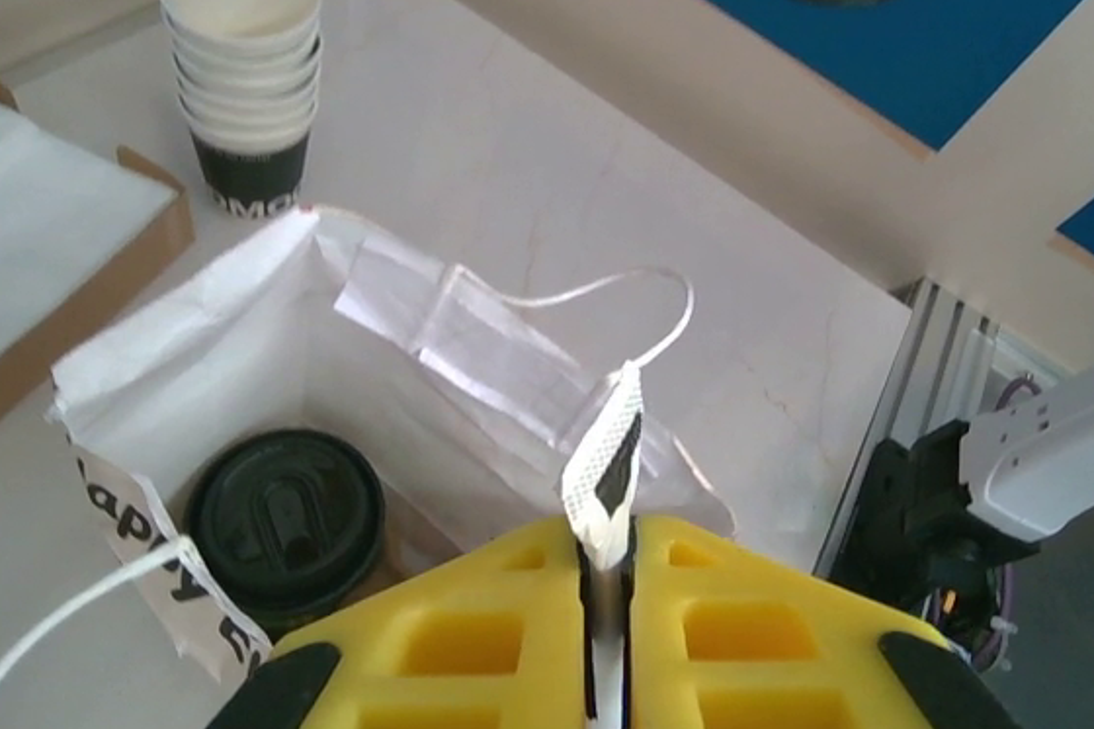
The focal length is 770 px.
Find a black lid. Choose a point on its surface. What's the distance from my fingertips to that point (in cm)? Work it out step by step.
Where the fingertips would meet: at (609, 556), depth ≈ 9.4 cm
Black lid: at (286, 514), depth ≈ 35.1 cm
Forward = object depth − fingertip depth = 35.1 − 9.4 = 25.7 cm
Right of the fingertips ≈ -14.4 cm
Down from the fingertips ≈ 7.7 cm
Total distance = √(forward² + right² + down²) = √(25.7² + (-14.4)² + 7.7²) = 30.4 cm
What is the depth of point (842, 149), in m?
0.74
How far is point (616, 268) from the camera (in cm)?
66.6
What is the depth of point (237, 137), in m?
0.49
